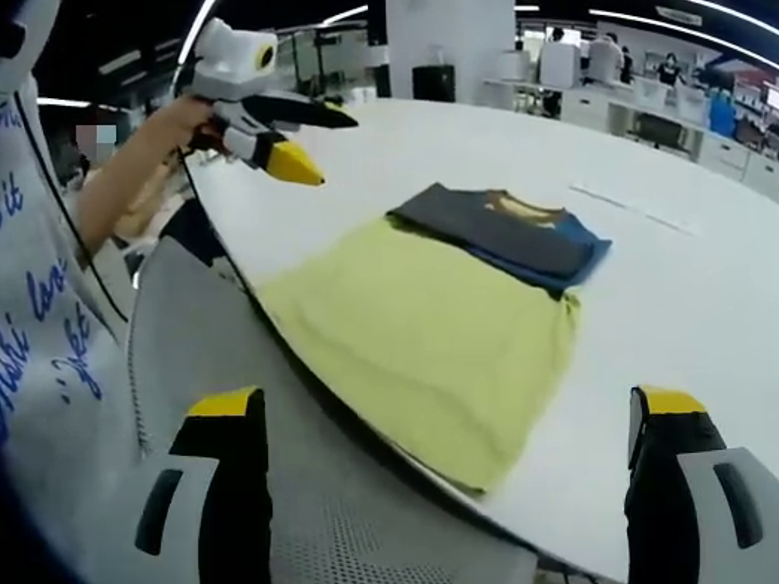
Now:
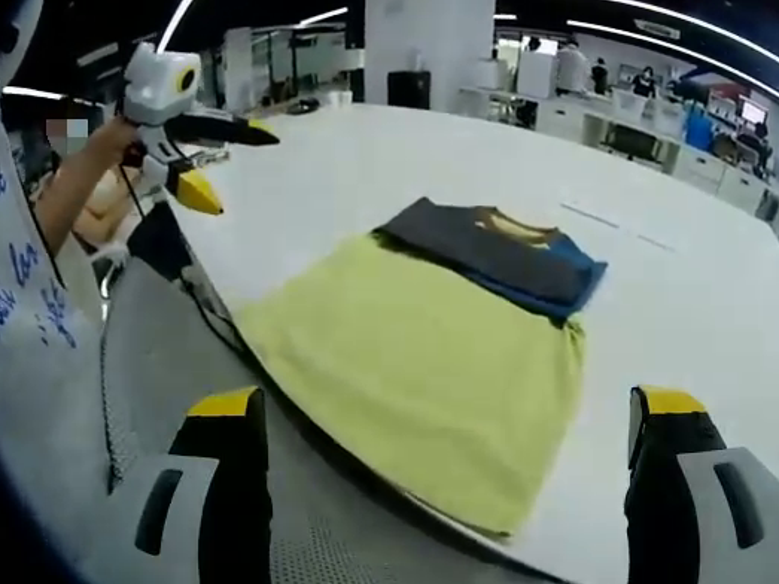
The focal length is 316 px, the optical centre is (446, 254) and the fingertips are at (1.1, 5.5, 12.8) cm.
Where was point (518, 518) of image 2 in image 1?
[495, 477]
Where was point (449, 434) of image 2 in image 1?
[438, 394]
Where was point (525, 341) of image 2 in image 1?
[520, 312]
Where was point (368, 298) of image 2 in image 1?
[378, 272]
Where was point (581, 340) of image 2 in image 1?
[576, 311]
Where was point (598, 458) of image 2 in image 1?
[584, 426]
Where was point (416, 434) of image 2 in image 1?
[408, 392]
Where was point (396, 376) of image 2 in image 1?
[396, 340]
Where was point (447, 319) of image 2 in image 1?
[448, 291]
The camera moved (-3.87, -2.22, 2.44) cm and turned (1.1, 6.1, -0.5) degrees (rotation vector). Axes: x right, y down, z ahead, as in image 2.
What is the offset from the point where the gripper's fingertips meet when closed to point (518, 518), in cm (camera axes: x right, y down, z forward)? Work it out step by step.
Match in image 1: (495, 477)
Lens distortion: too large to triangulate
Estimated depth: about 17.1 cm
Right of the camera: about 5.4 cm
Down from the camera: about 20.0 cm
Offset = (right, down, depth) - fingertips = (5.4, 20.0, 17.1) - (1.1, 5.5, 12.8) = (4.3, 14.5, 4.3) cm
Is that point where the fingertips would close? no
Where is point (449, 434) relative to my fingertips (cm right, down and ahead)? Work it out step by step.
Match in image 1: (438, 394)
Lens distortion: large, but it has little effect on this depth
Corrected for the turn = (438, 394) rotated by (-1.1, -6.1, 0.5) degrees = (403, 402)
Parallax in x = 403 - 449 = -46 px
Pixels from centre = 403 - 446 = -43 px
Depth = (focal length * move right - pixels from centre * move ahead) / parallax = (316 * (-3.87) - (-43) * 2.44) / (-46) = (-1222.92 - (-104.92)) / (-46) = -1118 / (-46) = 24.3 cm
Right of the camera: about 0.2 cm
Down from the camera: about 15.7 cm
Offset = (right, down, depth) - fingertips = (0.2, 15.7, 24.3) - (1.1, 5.5, 12.8) = (-0.9, 10.2, 11.5) cm
Is that point where the fingertips would close? no
